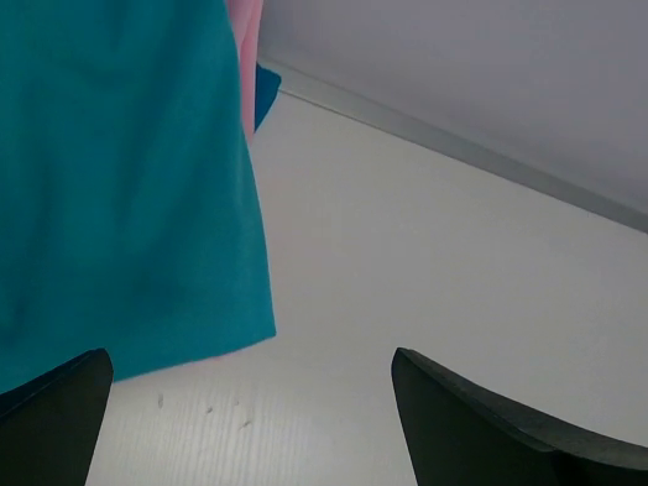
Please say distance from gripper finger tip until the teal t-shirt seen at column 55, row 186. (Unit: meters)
Approx. 0.126 m
